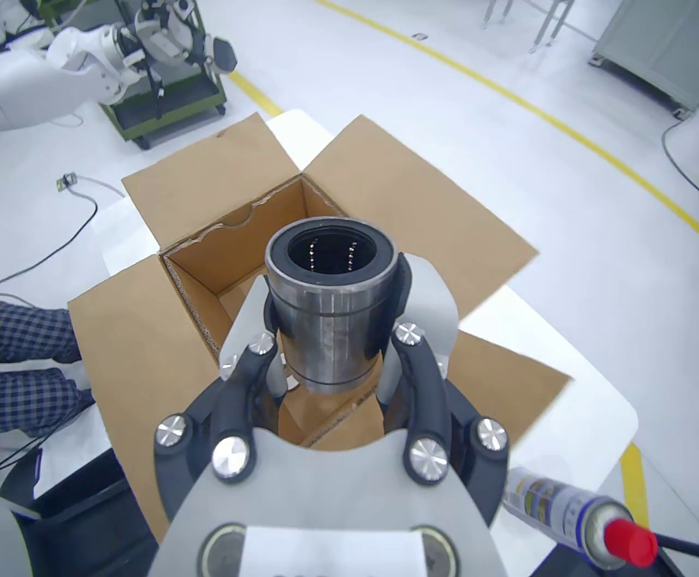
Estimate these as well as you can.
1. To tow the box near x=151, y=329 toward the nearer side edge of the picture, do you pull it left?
yes
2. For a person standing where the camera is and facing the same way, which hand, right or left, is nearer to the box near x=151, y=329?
left
